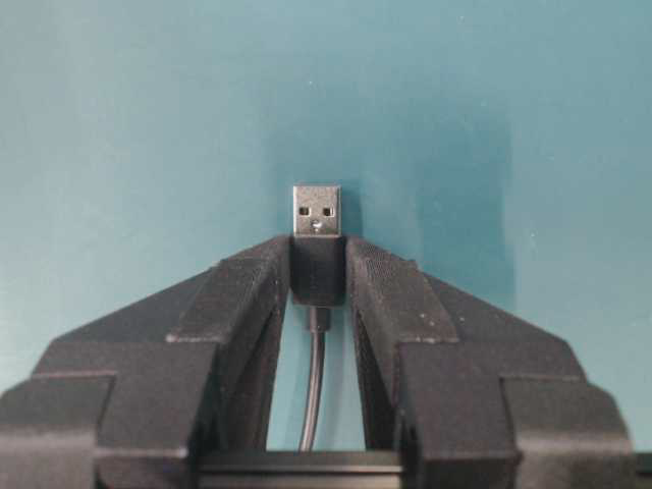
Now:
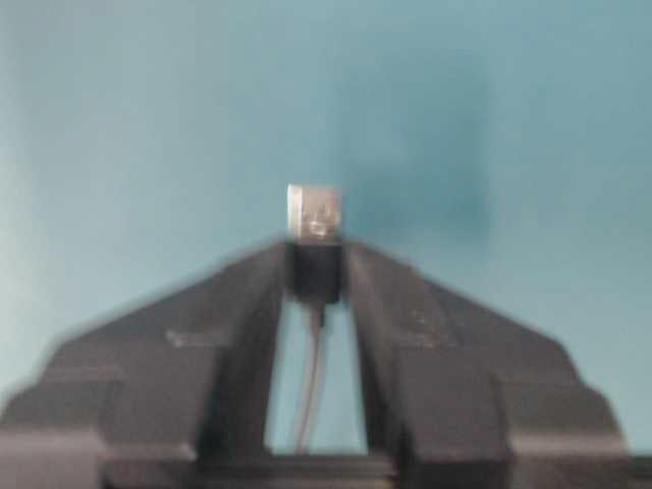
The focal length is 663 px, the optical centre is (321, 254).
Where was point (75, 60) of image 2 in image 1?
[28, 108]
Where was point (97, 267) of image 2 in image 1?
[74, 327]
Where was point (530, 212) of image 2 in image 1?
[550, 244]
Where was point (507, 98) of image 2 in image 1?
[516, 117]
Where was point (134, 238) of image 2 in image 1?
[111, 295]
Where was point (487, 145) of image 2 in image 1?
[496, 171]
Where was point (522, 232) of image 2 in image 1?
[542, 267]
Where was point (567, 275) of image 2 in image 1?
[598, 313]
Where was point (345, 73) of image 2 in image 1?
[327, 102]
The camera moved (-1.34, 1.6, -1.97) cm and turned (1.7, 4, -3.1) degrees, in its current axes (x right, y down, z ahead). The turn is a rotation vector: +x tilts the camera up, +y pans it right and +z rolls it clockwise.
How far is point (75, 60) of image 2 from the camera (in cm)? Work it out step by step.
In image 1: (28, 108)
Lens distortion: small
Without the rotation = (28, 108) rotated by (-1.7, -4, 3.1) degrees = (-19, 107)
Parallax in x = -19 − 75 = -94 px
Pixels from centre = -19 − 321 = -340 px
Depth = (focal length × move right − pixels from centre × move ahead) / parallax = (663 × (-1.34) − (-340) × (-1.97)) / (-94) = (-888.42 − 669.8) / (-94) = -1558.22 / (-94) = 16.6 cm
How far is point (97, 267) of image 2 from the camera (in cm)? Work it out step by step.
In image 1: (74, 327)
Lens distortion: small
Without the rotation = (74, 327) rotated by (-1.7, -4, 3.1) degrees = (15, 334)
Parallax in x = 15 − 97 = -82 px
Pixels from centre = 15 − 321 = -306 px
Depth = (focal length × move right − pixels from centre × move ahead) / parallax = (663 × (-1.34) − (-306) × (-1.97)) / (-82) = (-888.42 − 602.82) / (-82) = -1491.24 / (-82) = 18.2 cm
